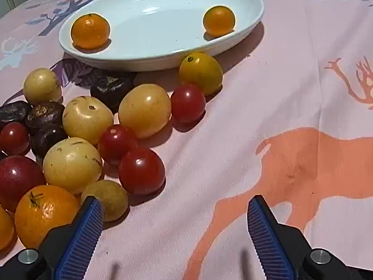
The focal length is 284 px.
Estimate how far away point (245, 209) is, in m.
0.154
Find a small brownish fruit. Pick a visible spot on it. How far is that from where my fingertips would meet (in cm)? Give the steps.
Where the fingertips would meet: at (178, 207), depth ≈ 12.9 cm
Small brownish fruit: at (108, 199), depth ≈ 16.1 cm
Ahead = object depth − fingertip depth = 16.1 − 12.9 = 3.2 cm
Right of the fingertips ≈ -4.1 cm
Down from the fingertips ≈ 0.5 cm
Straight-line distance = √(ahead² + right² + down²) = √(3.2² + (-4.1)² + 0.5²) = 5.2 cm
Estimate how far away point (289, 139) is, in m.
0.185
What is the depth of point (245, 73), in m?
0.261
